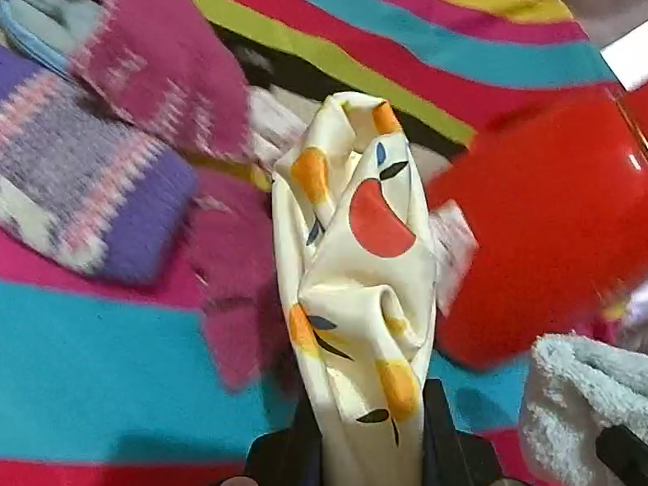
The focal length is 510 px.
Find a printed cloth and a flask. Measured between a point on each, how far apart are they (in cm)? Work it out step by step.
Printed cloth: at (362, 267), depth: about 11.4 cm
Flask: at (584, 210), depth: about 23.7 cm
Offset in the image plane: about 11.3 cm
Depth offset = 23.7 - 11.4 = 12.3 cm
Total distance = sqrt(offset in the image plane^2 + depth offset^2) = sqrt(11.3^2 + 12.3^2) = 16.7 cm
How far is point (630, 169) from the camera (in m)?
0.225
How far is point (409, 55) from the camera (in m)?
0.515
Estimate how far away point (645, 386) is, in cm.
18.7
